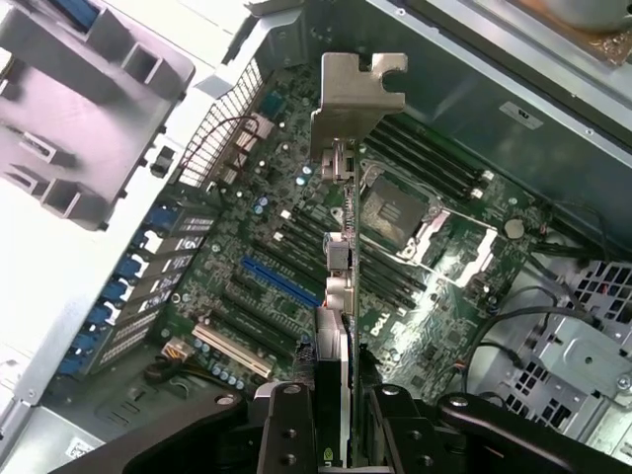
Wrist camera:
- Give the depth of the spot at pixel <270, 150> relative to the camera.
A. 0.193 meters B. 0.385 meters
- B. 0.385 meters
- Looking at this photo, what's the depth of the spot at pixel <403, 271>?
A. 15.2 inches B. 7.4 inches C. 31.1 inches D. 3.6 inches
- A. 15.2 inches
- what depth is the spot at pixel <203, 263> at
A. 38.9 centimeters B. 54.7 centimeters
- A. 38.9 centimeters
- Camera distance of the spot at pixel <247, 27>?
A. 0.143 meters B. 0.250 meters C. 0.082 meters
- B. 0.250 meters
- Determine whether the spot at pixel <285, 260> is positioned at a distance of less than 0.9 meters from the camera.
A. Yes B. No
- A. Yes
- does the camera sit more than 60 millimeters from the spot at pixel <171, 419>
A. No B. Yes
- B. Yes
